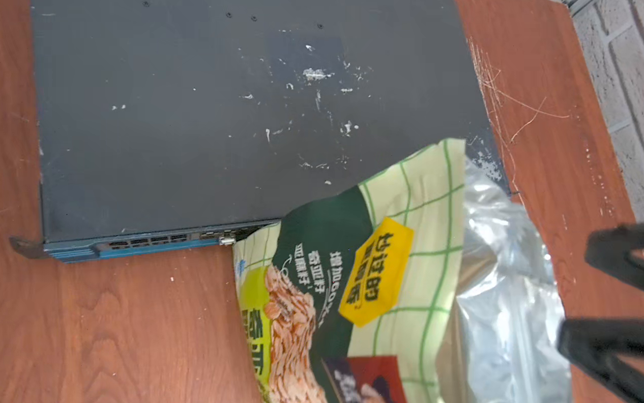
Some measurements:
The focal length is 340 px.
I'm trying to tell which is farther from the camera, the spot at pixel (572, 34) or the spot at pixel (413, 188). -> the spot at pixel (572, 34)
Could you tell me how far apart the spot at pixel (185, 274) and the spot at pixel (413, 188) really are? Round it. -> 8 inches
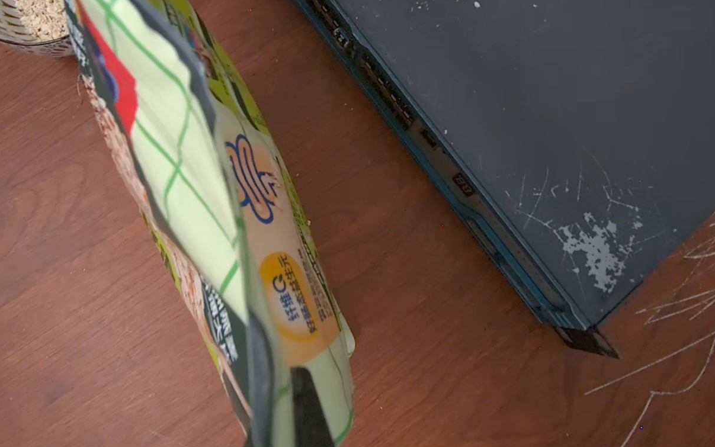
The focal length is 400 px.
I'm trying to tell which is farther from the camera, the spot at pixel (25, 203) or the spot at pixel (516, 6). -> the spot at pixel (516, 6)
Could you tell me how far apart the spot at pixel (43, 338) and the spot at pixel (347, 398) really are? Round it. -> 10 inches
